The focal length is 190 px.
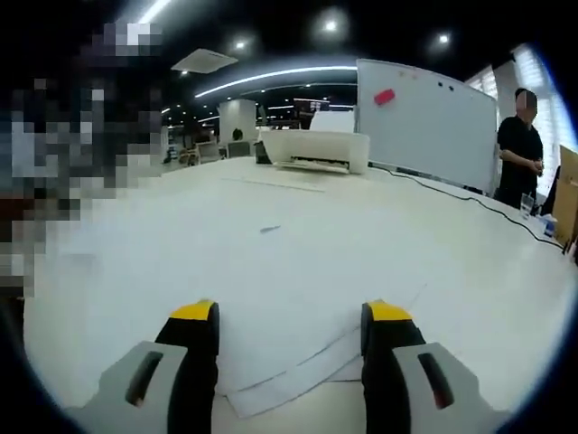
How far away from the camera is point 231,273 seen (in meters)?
0.155

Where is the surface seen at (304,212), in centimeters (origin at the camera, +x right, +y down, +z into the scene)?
(2.3, -1.2, 29.2)

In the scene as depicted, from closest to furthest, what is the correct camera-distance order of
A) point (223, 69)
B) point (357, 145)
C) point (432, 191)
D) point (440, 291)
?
point (440, 291), point (432, 191), point (357, 145), point (223, 69)

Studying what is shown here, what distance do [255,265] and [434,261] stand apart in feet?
0.630

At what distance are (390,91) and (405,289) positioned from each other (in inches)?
39.58

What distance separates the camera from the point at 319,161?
717mm

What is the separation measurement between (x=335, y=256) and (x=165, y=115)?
5761 mm

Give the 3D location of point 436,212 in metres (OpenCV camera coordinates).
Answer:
(0.299, -0.014, 0.303)

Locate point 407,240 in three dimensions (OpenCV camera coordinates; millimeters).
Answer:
(149, 27, 207)

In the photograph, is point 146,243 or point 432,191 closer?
point 146,243

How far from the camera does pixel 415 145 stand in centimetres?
75.8

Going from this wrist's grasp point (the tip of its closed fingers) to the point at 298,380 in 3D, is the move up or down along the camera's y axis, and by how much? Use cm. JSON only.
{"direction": "down", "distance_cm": 2.8}

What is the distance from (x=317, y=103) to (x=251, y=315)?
3276 mm

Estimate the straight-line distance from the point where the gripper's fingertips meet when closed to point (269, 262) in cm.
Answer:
5.6

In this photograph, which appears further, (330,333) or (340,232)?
(340,232)

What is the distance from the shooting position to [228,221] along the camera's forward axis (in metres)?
0.257

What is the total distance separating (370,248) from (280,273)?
105 mm

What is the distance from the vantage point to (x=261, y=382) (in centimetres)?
7.1

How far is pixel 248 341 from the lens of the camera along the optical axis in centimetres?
9.5

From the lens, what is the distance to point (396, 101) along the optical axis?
0.715 metres

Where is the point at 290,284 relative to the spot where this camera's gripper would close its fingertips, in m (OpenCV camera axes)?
(-0.011, -0.004, 0.018)

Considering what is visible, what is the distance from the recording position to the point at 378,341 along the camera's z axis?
0.064 meters

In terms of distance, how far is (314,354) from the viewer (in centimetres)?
8.8

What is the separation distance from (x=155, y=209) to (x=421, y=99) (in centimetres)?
115.9

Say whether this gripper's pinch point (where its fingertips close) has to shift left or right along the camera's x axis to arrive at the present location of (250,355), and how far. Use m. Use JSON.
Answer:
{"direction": "left", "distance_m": 0.033}

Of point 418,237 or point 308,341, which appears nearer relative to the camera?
point 308,341

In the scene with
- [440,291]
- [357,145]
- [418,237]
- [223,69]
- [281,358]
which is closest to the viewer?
[281,358]
